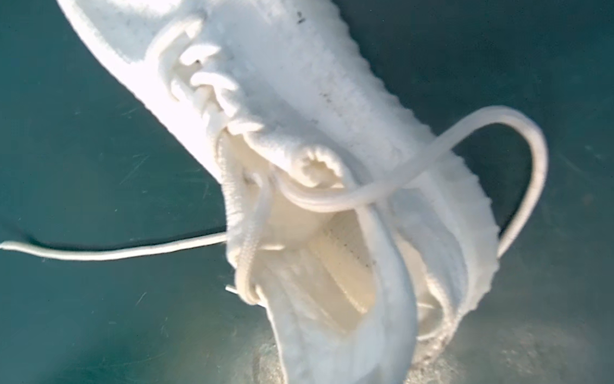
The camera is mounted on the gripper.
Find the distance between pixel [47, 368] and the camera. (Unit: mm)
It's roughly 307 millimeters from the lens.

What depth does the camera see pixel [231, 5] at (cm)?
Around 14.3 centimeters.

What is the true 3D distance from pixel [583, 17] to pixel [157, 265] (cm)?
roughly 24.5 centimeters

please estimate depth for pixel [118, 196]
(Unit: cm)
It's roughly 23.6 centimeters from the lens.

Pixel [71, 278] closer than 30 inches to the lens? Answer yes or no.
Yes

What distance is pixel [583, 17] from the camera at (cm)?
12.7 centimeters or so.

